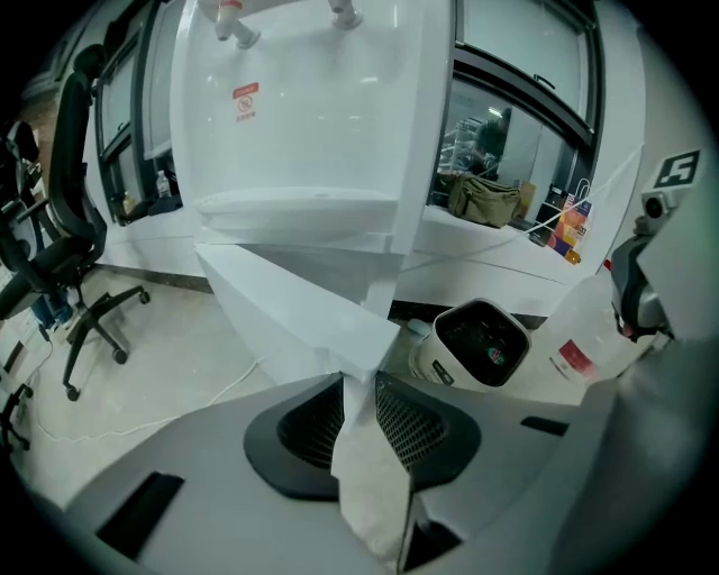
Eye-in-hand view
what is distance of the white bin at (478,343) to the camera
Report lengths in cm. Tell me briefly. Estimated at 39.5 cm.
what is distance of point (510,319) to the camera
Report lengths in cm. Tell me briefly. Estimated at 36.9 cm.
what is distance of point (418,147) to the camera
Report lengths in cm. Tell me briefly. Estimated at 11.6 cm.
